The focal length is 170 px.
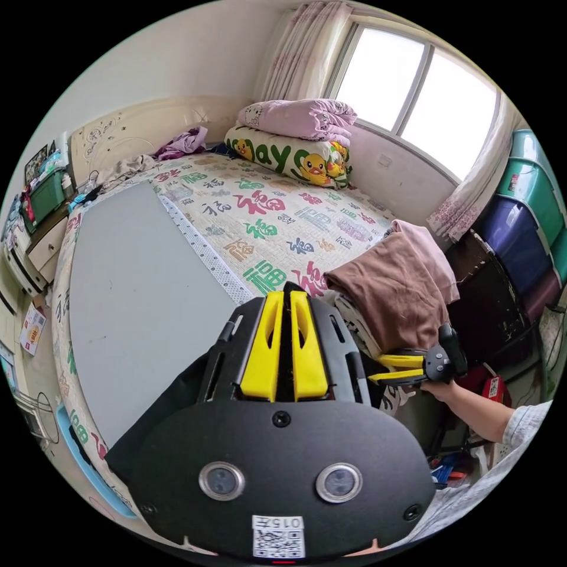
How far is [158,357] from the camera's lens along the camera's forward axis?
297mm

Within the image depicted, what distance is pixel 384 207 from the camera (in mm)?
1337

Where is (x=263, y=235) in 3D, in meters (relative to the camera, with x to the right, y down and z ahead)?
(-0.085, -0.206, 0.617)

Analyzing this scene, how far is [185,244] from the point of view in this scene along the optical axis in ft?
1.652

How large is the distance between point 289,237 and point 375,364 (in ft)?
1.782

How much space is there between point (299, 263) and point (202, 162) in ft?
4.408

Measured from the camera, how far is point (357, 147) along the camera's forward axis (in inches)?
45.72

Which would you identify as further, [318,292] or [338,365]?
[318,292]

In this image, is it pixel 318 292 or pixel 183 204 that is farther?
pixel 183 204

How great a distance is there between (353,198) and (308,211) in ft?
2.384

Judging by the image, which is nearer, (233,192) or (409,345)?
(409,345)

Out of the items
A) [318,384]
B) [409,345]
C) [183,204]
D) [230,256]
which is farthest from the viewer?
[183,204]

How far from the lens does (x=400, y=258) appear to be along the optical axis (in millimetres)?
474

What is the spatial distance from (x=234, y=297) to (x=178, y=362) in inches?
8.65

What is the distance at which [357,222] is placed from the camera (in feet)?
3.028

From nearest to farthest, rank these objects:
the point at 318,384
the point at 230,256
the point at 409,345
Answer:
the point at 318,384
the point at 409,345
the point at 230,256

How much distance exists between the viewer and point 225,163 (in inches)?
43.40

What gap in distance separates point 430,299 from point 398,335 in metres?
0.201

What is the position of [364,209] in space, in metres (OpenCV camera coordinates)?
(0.623, -0.620, 1.125)

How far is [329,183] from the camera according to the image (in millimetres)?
1153

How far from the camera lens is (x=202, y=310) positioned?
1.287 ft

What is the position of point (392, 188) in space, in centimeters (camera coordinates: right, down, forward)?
(101.7, -95.8, 119.9)

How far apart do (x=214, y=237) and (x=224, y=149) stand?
4.778ft
